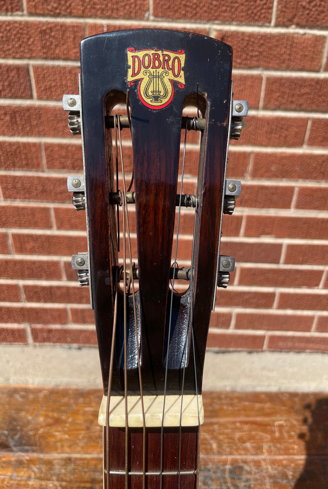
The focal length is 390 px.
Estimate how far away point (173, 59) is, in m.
0.17
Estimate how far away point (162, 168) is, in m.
0.18
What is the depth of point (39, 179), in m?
0.32
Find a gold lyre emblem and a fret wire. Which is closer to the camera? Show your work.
Gold lyre emblem: pixel (156, 75), depth: about 17.2 cm
Fret wire: pixel (153, 473), depth: about 22.9 cm
Depths: 17.2 < 22.9
Closer to the camera: gold lyre emblem
